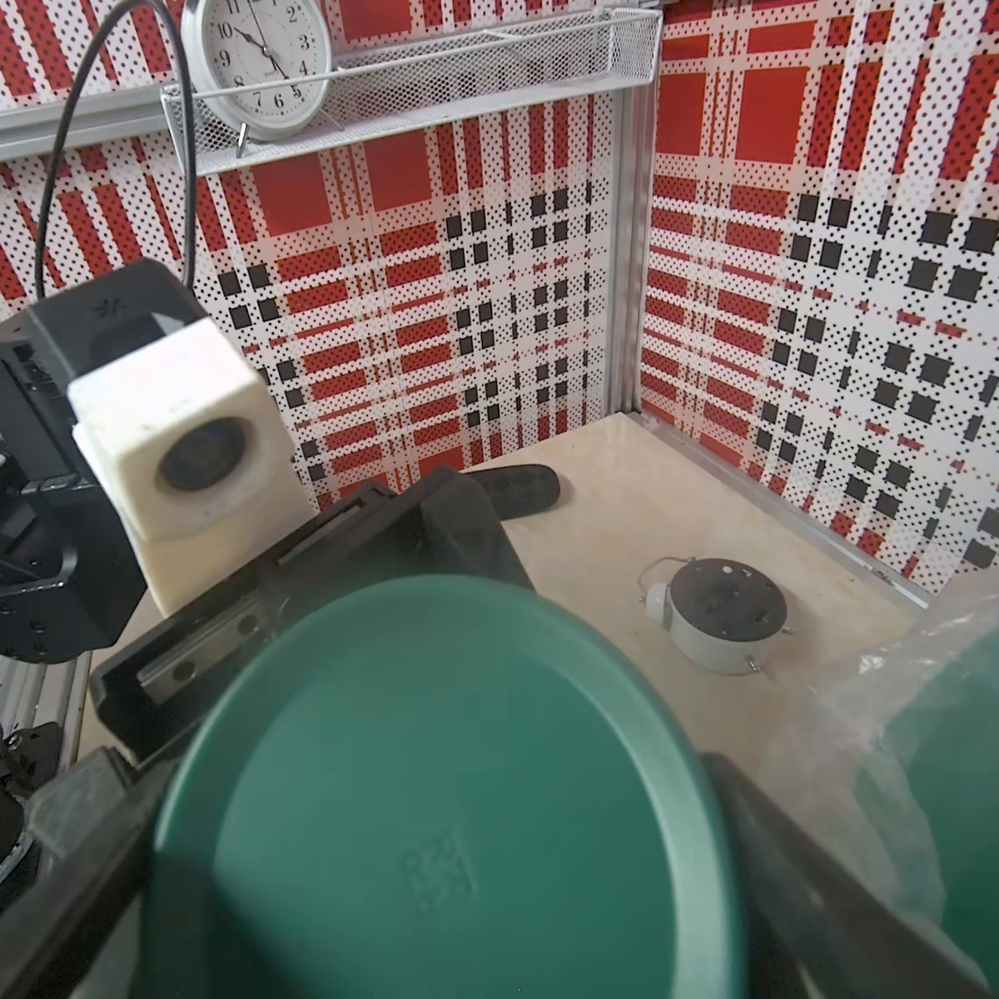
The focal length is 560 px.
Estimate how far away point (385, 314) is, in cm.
67.4
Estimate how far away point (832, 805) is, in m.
0.133
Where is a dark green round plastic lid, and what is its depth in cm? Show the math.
Pixel: (441, 820)
Edges: (174, 787), (708, 787)
Span in the image = 708 - 174 = 534 px
Actual span: about 7.7 cm
Depth = focal length * actual span / span in the image = 560 * 7.7 / 534 = 8.1 cm
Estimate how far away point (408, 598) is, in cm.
9.5
